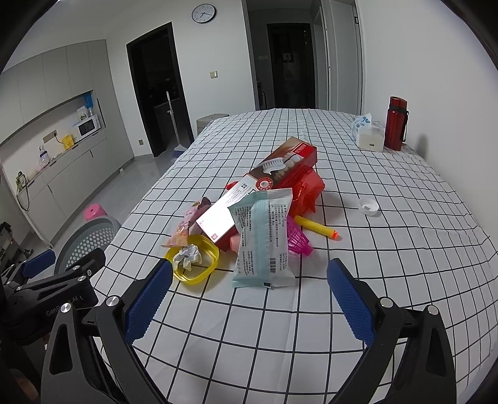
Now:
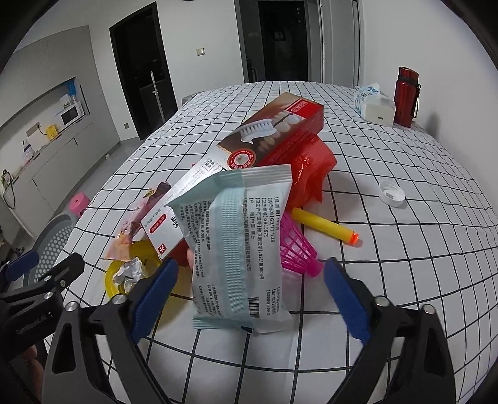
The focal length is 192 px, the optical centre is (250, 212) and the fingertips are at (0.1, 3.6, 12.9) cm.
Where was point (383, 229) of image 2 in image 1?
[358, 230]
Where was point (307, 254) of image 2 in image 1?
[303, 243]
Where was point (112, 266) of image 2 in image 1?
[170, 251]
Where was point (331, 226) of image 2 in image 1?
[321, 227]
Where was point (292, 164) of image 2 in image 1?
[293, 188]
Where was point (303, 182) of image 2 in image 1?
[301, 199]
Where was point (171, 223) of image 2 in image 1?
[220, 221]
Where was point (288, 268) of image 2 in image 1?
[291, 250]
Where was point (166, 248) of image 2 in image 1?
[217, 236]
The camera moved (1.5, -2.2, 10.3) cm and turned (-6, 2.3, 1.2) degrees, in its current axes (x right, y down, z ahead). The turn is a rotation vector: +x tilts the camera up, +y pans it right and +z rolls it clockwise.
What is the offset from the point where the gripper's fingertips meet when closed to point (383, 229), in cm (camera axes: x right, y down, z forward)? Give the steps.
In image 1: (358, 230)
Lens distortion: too large to triangulate
Depth ~ 17.0 cm
Right of the camera ~ 14.4 cm
Down from the camera ~ 1.9 cm
Offset = (right, down, depth) - fingertips = (14.4, 1.9, 17.0) - (0.1, 3.6, 12.9) = (14.3, -1.7, 4.1) cm
Would closing now pinch that exact spot? no
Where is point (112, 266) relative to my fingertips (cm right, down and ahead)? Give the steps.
In image 1: (170, 251)
Lens distortion: too large to triangulate
Depth ~ 15.0 cm
Right of the camera ~ -13.8 cm
Down from the camera ~ 5.5 cm
Offset = (right, down, depth) - fingertips = (-13.8, 5.5, 15.0) - (0.1, 3.6, 12.9) = (-13.9, 1.9, 2.1) cm
Would closing now pinch that exact spot? no
